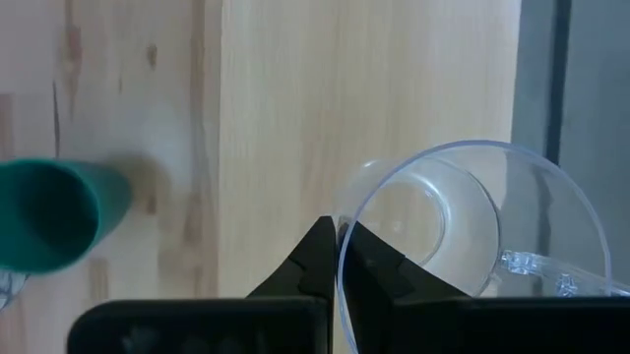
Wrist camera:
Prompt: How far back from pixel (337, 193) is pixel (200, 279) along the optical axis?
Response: About 5.2 in

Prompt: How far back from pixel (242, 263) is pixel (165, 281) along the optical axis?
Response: About 5.2 in

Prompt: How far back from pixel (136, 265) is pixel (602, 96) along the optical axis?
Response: About 29.0 in

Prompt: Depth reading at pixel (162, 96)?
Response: About 12.3 in

